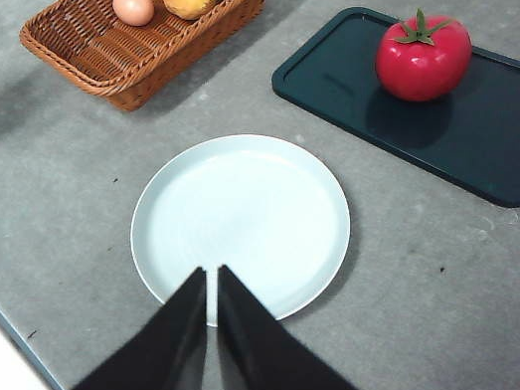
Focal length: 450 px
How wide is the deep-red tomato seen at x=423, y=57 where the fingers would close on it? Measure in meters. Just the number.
0.08
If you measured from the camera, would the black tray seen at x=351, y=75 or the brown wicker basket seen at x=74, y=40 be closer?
black tray
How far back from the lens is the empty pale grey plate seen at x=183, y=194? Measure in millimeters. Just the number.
422
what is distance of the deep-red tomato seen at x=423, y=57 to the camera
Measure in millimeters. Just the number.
390
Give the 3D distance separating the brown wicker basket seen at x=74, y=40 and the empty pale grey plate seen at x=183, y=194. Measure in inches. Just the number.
11
